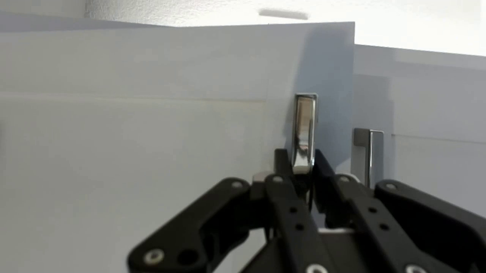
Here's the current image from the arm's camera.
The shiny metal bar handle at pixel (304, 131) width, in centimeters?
1.1
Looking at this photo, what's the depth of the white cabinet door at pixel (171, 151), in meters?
0.256
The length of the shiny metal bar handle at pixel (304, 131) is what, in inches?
1.7
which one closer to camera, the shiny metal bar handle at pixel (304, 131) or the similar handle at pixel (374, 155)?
shiny metal bar handle
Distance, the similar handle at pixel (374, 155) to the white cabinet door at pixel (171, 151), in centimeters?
18.6
